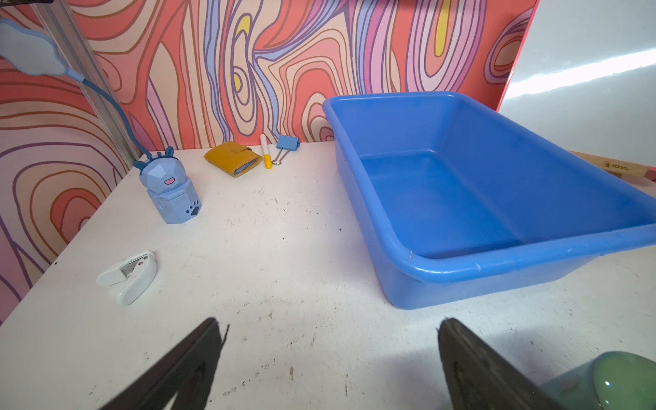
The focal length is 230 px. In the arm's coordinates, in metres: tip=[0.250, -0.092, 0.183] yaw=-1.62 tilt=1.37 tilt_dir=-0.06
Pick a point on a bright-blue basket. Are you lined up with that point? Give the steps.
Bright-blue basket: pixel (497, 263)
Where the gripper would land, going straight down: below the picture
Gap right in the picture ≈ 0.136 m
Gap up in the picture ≈ 0.071 m
Picture right, in the arm's axes = (cos(yaw), sin(yaw)) = (cos(-1.62), sin(-1.62)) = (-0.049, -0.999)
Picture up, in the arm's axes = (-sin(yaw), cos(yaw)) = (0.999, -0.049)
Move = gap right × picture right + gap up × picture up = 0.136 × (-0.049, -0.999) + 0.071 × (0.999, -0.049) = (0.064, -0.139) m
Goal = tip + move = (0.250, -0.092) + (0.064, -0.139) = (0.314, -0.231) m
Distance to move = √(0.064² + (-0.139)²) = 0.153 m
Lined up (within 0.02 m)? 0.153 ≥ 0.02, so no
